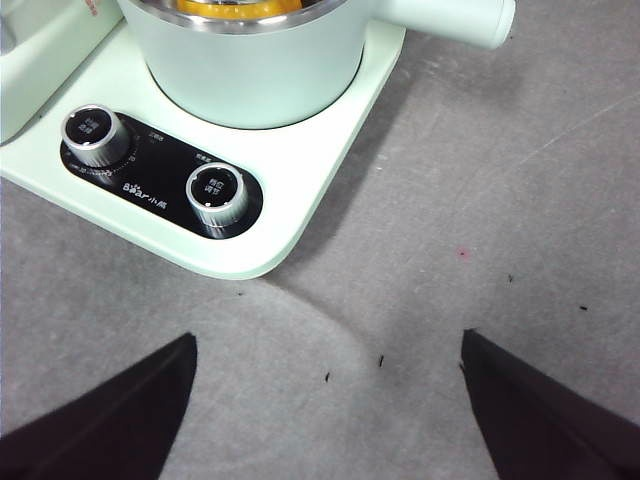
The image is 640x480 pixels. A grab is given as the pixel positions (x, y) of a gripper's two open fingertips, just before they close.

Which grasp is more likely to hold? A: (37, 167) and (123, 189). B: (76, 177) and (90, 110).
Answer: B

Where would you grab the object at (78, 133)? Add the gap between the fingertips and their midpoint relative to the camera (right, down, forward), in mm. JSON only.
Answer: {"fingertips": [[59, 166], [141, 120]], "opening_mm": 56, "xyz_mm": [-140, -59, 281]}

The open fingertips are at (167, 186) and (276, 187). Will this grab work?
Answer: Yes

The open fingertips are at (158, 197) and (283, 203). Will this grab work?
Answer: Yes

